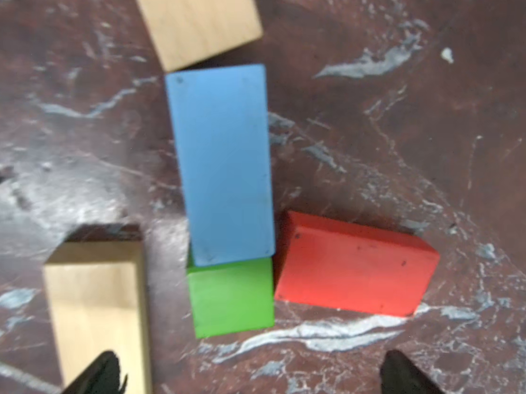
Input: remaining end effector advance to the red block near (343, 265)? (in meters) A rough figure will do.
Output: 0.03
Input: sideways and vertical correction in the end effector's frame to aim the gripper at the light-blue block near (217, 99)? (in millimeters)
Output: left: 10; up: 67
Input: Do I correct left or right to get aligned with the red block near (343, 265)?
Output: right
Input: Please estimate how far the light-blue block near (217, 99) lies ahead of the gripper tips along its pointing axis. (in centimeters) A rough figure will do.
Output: 3
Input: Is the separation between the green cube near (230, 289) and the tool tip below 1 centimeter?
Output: No
